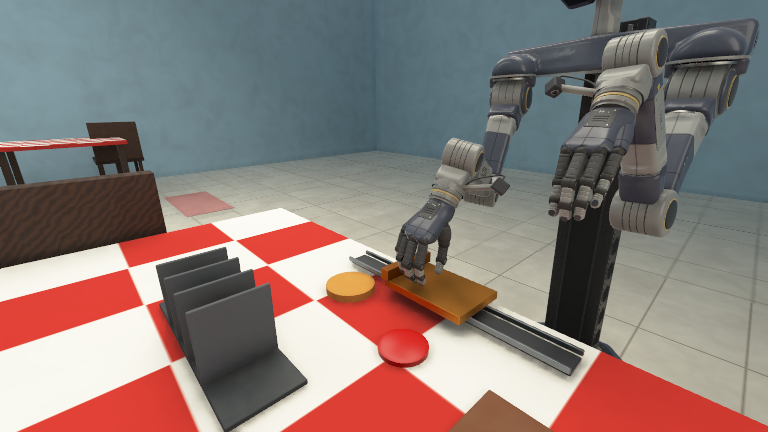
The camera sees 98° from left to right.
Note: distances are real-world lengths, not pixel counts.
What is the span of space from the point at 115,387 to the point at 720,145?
5946 mm

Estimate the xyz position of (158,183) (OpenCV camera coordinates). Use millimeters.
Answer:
(-3507, -505, 5236)

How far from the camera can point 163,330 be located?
57.5cm

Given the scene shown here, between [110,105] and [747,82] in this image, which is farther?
[110,105]

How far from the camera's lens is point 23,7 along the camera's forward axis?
14.047 ft

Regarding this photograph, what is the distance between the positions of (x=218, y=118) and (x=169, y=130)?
2.705 ft

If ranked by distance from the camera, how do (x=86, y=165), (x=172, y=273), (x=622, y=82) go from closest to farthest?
1. (x=622, y=82)
2. (x=172, y=273)
3. (x=86, y=165)

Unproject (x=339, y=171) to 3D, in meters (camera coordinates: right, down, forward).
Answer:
(-0.804, -0.804, 6.083)

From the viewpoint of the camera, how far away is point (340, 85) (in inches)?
301.82

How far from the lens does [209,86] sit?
19.329 ft

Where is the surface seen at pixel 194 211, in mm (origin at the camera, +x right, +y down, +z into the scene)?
(-2132, -51, 3789)

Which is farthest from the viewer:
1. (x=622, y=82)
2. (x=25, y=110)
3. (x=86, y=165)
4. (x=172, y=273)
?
(x=86, y=165)

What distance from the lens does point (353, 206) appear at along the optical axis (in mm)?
3971

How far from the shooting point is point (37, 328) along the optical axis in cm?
58.2

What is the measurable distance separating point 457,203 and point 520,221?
10.014 feet

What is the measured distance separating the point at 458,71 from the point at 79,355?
705.2cm

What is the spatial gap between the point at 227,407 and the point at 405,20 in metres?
8.180

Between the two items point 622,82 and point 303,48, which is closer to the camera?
point 622,82

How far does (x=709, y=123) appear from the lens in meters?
0.661

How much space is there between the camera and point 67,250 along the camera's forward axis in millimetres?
891

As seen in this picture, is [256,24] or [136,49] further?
[256,24]

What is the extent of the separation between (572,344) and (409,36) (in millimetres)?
7891

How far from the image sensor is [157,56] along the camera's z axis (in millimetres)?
5309
